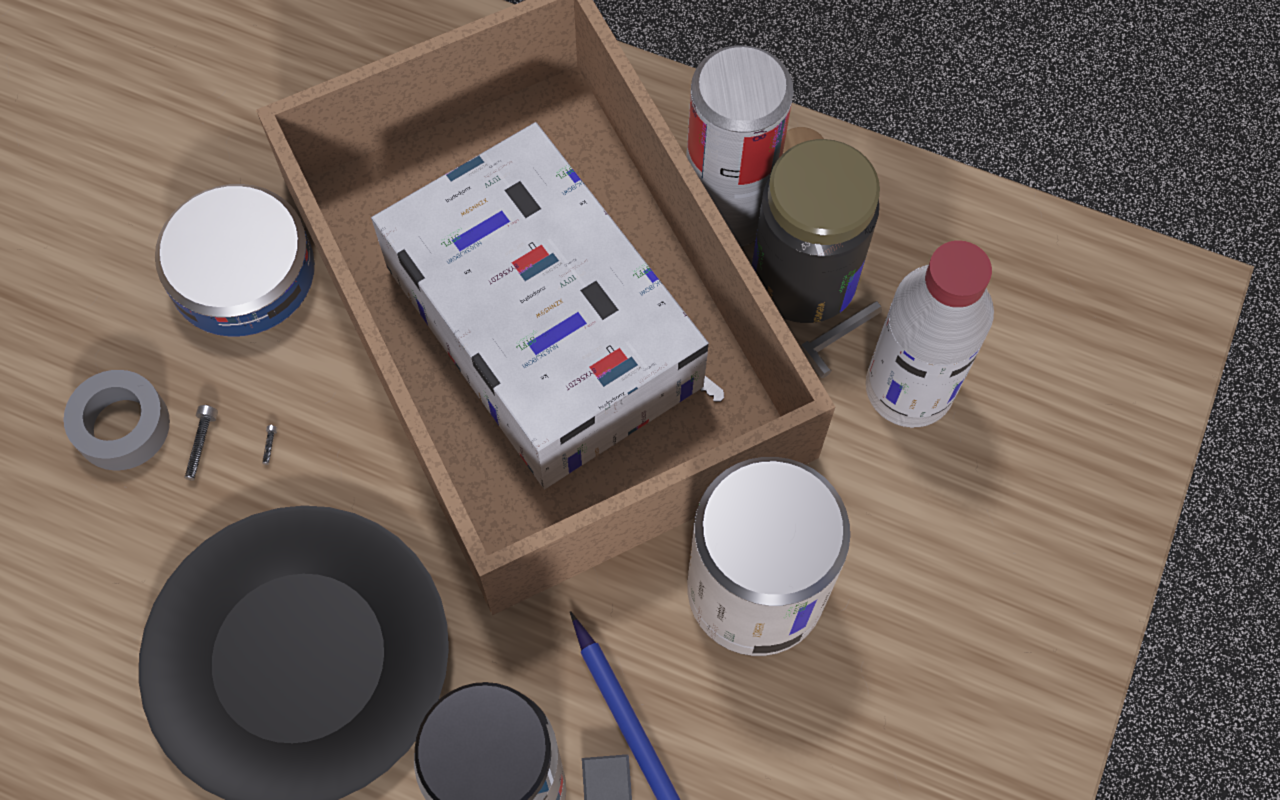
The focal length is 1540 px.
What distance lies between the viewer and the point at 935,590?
2.717 feet

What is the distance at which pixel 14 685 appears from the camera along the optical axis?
0.805 m

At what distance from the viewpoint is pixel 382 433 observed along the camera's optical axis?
861mm

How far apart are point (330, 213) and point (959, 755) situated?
47.1 centimetres

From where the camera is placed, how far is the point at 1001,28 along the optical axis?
6.007ft

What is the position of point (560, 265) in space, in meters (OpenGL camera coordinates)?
(-0.043, 0.072, -0.827)

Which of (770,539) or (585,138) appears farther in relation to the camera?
(585,138)

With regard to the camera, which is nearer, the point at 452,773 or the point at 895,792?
the point at 452,773

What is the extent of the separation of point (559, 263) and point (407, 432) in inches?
4.80

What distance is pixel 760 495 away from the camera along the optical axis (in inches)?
28.82

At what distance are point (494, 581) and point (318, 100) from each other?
0.294 meters

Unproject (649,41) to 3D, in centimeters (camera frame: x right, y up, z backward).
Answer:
(1.1, 42.5, -182.1)

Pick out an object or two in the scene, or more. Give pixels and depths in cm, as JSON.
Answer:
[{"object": "bolt", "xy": [269, 443], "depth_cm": 85.3}]

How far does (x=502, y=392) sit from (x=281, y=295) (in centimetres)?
15.3

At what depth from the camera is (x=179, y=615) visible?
2.652 feet

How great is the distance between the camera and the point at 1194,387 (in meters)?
0.875

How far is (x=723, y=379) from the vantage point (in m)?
0.872

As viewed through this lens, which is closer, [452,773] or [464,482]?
[452,773]
